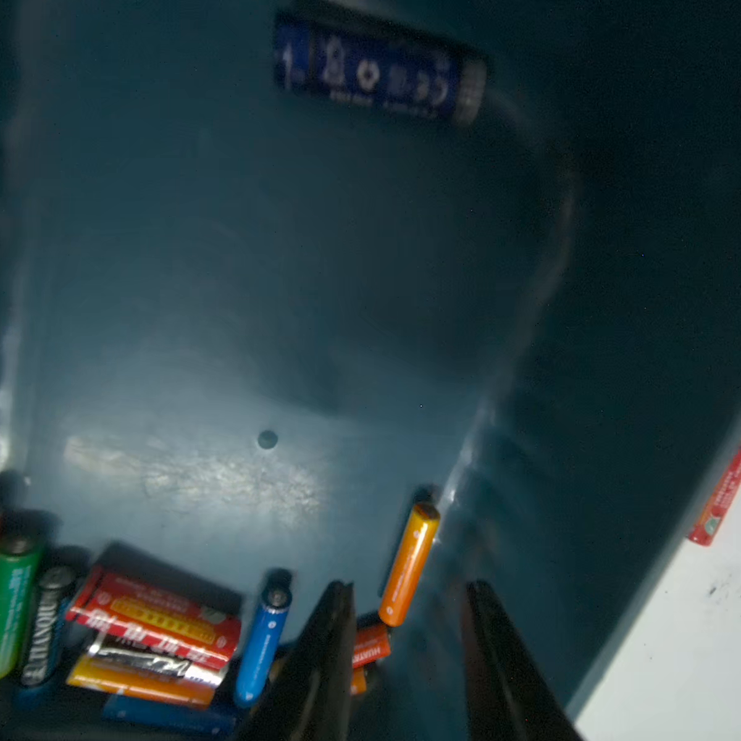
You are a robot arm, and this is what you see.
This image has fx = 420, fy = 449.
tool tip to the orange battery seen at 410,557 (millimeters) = 50
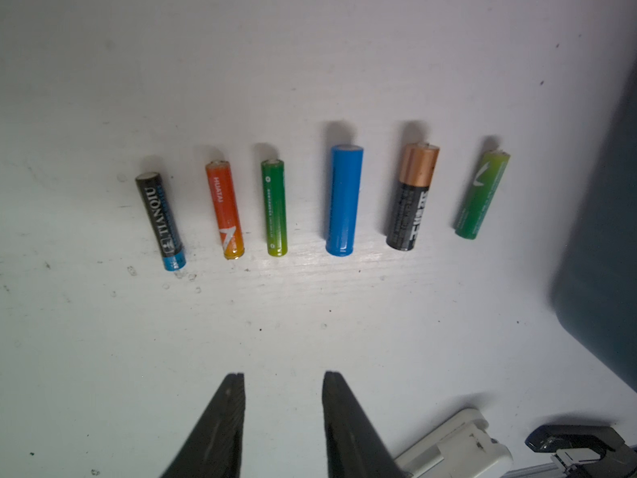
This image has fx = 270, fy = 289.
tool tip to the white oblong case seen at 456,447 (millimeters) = 222
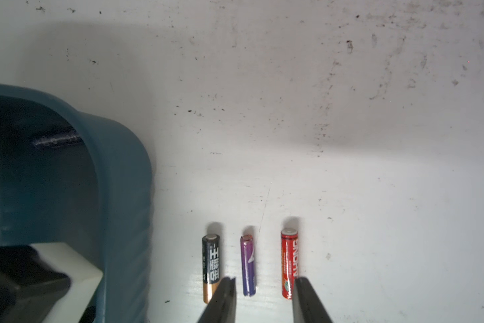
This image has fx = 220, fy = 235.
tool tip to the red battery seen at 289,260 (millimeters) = 77
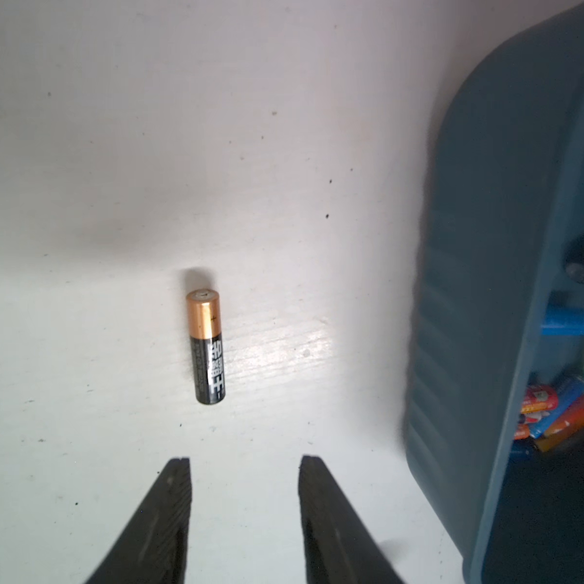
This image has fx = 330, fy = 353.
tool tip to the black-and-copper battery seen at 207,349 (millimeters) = 52
